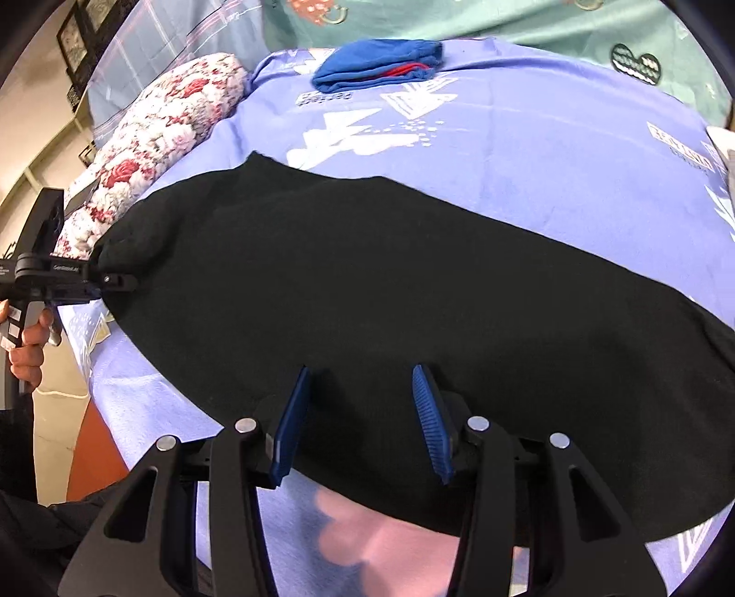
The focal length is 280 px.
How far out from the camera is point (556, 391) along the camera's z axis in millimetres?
107

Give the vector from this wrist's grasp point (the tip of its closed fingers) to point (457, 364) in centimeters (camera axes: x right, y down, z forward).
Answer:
(4.3, -0.6, -0.3)

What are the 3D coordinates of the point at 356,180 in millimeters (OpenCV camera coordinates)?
(-6, -97, 216)

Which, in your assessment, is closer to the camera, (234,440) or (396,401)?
(234,440)

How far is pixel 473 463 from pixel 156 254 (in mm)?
322

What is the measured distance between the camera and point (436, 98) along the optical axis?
305mm

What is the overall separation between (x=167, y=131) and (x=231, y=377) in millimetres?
617

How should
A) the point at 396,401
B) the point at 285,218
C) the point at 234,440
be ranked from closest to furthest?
the point at 234,440 → the point at 396,401 → the point at 285,218

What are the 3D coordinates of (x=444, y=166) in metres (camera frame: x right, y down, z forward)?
(0.073, -0.121, 0.229)

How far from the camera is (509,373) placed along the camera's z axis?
11.7 cm

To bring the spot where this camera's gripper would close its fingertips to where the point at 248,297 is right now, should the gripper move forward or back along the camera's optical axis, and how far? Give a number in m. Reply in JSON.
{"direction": "forward", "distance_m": 0.049}

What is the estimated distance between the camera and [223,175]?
0.282 m

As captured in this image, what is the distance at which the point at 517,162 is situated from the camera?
0.211 metres

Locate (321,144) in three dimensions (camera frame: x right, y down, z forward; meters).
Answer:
(-0.052, -0.193, 0.311)

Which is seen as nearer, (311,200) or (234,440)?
(234,440)

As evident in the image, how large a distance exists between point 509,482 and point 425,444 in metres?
0.058

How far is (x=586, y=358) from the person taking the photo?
11.0 centimetres

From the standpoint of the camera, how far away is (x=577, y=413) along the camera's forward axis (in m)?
0.097

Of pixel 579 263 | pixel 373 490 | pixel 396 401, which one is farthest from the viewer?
pixel 579 263

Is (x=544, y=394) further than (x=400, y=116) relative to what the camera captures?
No

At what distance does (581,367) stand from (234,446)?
152 millimetres

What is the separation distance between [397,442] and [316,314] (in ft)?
0.271

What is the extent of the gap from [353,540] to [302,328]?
0.368 ft

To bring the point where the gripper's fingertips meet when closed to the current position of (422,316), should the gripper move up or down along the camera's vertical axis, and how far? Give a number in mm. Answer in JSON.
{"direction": "up", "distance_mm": 28}

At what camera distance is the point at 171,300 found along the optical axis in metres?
0.197

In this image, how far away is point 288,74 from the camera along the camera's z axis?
19.66 inches

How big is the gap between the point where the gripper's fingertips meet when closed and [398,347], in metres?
0.022
